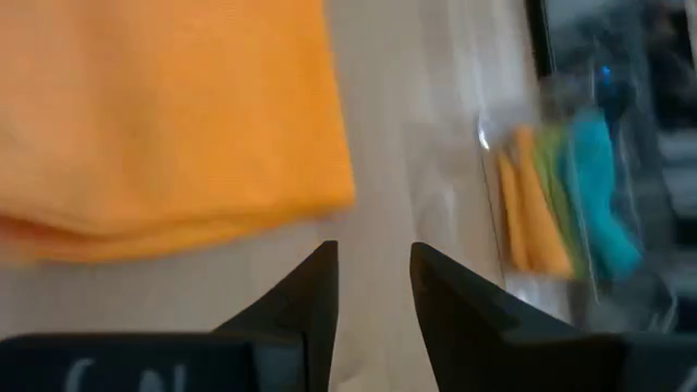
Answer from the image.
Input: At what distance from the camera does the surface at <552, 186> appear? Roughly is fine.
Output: 14 inches
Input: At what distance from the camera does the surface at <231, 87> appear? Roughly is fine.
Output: 8 inches
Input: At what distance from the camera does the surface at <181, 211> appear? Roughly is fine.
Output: 7 inches
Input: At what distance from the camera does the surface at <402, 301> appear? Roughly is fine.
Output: 11 inches
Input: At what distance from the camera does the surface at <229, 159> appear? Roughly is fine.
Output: 8 inches
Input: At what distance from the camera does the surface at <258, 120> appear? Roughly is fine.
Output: 8 inches
